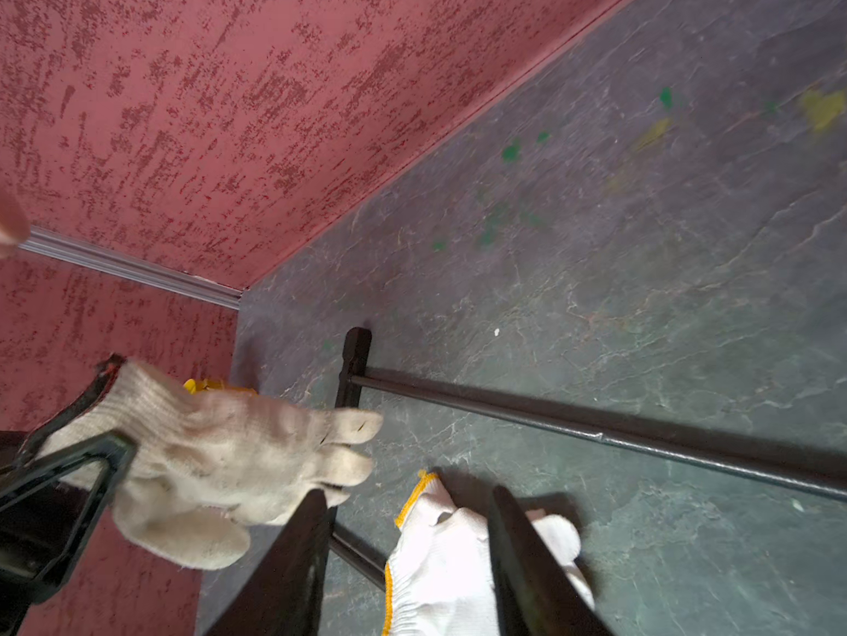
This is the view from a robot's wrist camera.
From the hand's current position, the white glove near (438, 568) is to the right.
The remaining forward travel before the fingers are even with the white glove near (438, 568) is 4.9in.
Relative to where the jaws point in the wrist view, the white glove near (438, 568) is 9.6in down.
